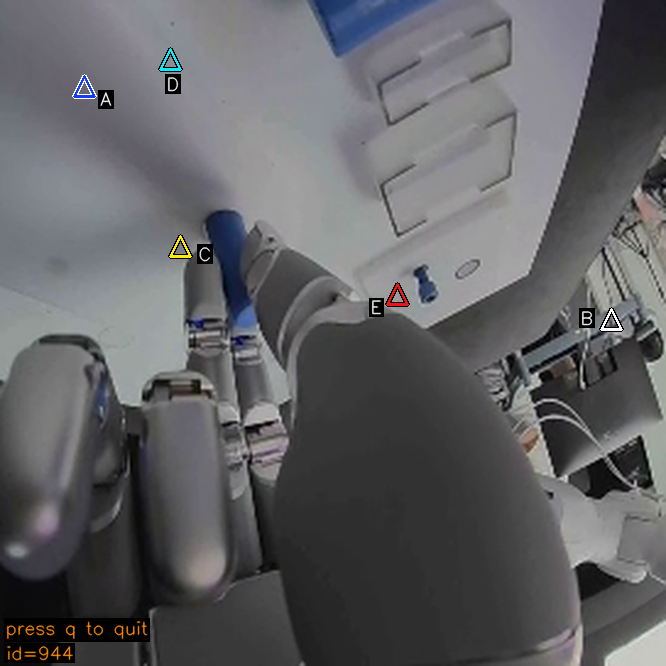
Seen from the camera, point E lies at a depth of 25.6 centimetres.
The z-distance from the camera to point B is 122.9 centimetres.
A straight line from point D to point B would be 176.3 centimetres long.
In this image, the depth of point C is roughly 14.7 centimetres.
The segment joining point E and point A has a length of 22.4 centimetres.
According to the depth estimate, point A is 7.6 centimetres from the camera.
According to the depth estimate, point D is 8.4 centimetres from the camera.
